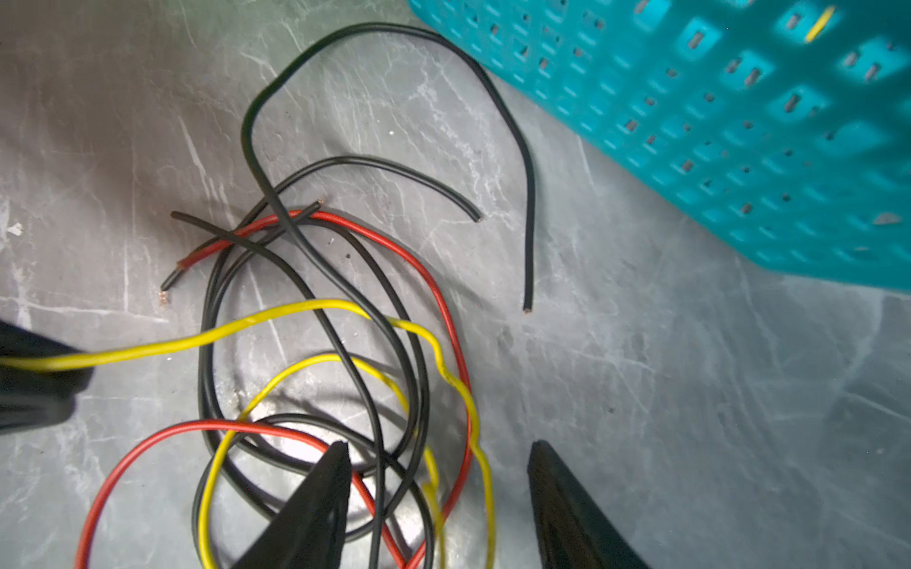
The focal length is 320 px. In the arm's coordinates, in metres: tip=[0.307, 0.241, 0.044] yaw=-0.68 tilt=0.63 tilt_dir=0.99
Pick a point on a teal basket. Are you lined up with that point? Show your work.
Teal basket: pixel (745, 101)
Going straight down, the gripper lands at: (453, 430)
Gap right in the picture ~ 0.066 m
Gap up in the picture ~ 0.082 m
Picture right, in the arm's axes = (cos(yaw), sin(yaw)) = (cos(-0.68), sin(-0.68)) = (0.778, -0.629)
Picture up, in the arm's axes = (-sin(yaw), cos(yaw)) = (0.629, 0.778)
Move = gap right * picture right + gap up * picture up = 0.066 * (0.778, -0.629) + 0.082 * (0.629, 0.778) = (0.103, 0.022) m
New position = tip + move = (0.307, 0.241) + (0.103, 0.022) = (0.410, 0.263) m
Length of the move = sqrt(0.103**2 + 0.022**2) = 0.105 m
Lined up (within 0.02 m)? 0.105 >= 0.02, so no
